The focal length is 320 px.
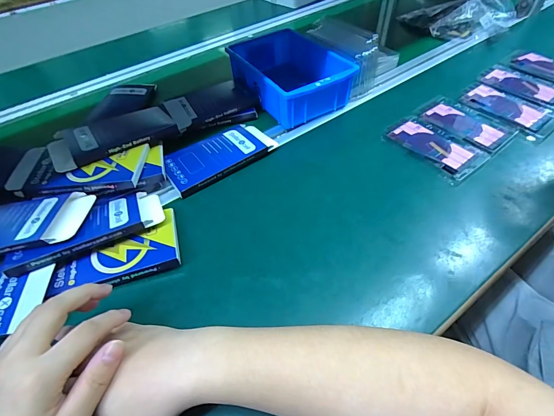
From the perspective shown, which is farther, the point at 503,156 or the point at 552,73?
the point at 552,73

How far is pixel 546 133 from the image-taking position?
1.507ft

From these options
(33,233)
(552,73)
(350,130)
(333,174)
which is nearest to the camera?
(33,233)

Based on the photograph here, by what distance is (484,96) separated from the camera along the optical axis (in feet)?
1.688

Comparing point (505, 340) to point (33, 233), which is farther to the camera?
point (505, 340)

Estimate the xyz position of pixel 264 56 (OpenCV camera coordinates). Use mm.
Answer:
(-24, -278, 591)

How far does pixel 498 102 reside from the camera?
0.504 m

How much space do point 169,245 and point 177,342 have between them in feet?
0.404

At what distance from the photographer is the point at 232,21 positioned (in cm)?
95.3

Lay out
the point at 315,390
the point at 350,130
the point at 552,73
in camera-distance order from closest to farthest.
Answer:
1. the point at 315,390
2. the point at 350,130
3. the point at 552,73

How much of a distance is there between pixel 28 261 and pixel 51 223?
0.042 metres

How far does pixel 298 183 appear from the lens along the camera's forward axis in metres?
0.417

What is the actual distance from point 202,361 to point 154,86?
507 millimetres

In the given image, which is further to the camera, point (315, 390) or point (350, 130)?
point (350, 130)

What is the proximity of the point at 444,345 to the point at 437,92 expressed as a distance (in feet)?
1.457

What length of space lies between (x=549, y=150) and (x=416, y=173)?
186mm

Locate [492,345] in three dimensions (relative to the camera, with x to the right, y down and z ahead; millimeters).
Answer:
(336, 214, 511)

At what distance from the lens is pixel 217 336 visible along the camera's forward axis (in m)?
0.235

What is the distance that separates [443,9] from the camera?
687 mm

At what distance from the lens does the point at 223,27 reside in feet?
3.094

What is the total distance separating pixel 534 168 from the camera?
1.371 feet

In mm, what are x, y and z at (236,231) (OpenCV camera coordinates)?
(-47, 28, 373)

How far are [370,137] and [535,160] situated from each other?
0.208 meters
